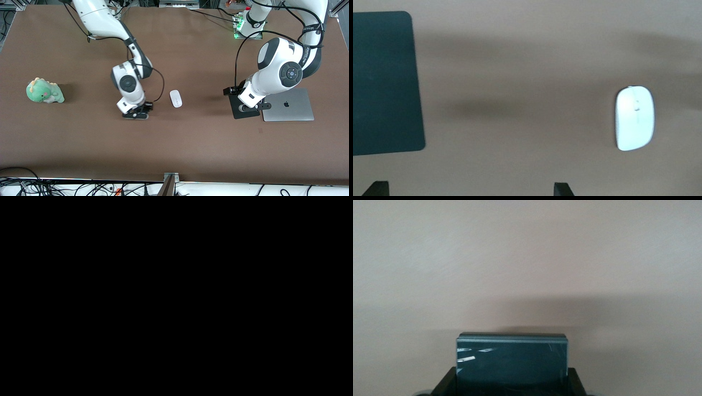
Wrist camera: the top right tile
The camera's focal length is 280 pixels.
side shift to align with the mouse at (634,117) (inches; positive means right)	9.2
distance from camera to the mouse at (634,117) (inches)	16.8
